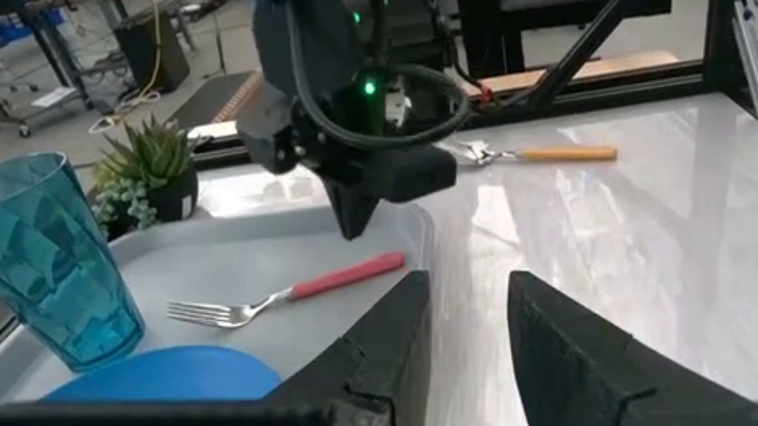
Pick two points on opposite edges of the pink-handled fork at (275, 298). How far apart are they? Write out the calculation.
Actual size ≈ 17.6 cm
Edge pixels: (181, 321), (384, 273)
Apparent size = √((384 − 181)² + (321 − 273)²) = 209 px
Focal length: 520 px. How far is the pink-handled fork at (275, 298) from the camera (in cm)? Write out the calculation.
Distance from the camera = focal length × actual size ÷ apparent size = 520 × 17.6 ÷ 209 = 43.8 cm
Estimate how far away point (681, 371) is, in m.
0.065
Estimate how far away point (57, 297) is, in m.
0.364
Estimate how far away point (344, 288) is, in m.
0.444
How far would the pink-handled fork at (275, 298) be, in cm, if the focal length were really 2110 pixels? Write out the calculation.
Distance from the camera = focal length × actual size ÷ apparent size = 2110 × 17.6 ÷ 209 = 177.7 cm
